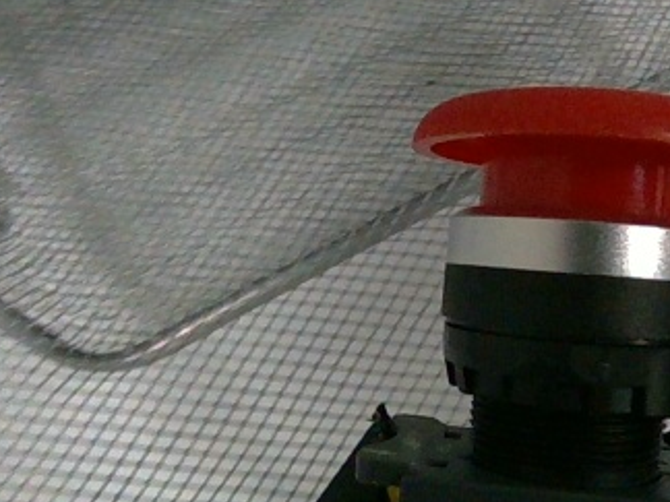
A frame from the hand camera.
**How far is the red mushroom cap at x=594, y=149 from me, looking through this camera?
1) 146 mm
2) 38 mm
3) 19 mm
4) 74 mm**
4)

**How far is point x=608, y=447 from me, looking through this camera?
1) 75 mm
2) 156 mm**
1)

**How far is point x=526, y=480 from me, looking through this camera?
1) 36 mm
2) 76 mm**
2)

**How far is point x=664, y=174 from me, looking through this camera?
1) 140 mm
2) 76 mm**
2)

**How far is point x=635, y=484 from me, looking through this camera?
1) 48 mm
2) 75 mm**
2)

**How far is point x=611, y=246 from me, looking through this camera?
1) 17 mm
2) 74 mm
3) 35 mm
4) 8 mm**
2)

